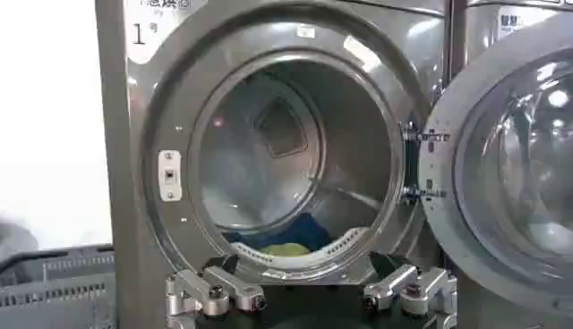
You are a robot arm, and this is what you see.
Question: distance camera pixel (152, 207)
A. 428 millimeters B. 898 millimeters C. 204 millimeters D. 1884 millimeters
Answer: C

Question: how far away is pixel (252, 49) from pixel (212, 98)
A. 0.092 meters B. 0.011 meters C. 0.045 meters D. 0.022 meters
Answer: C

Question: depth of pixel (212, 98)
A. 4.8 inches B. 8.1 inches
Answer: B

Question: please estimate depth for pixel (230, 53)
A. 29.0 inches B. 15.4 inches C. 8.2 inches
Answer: C

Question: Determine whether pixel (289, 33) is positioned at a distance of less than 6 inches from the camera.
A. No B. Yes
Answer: A

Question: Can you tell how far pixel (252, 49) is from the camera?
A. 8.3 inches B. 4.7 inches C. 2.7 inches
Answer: A

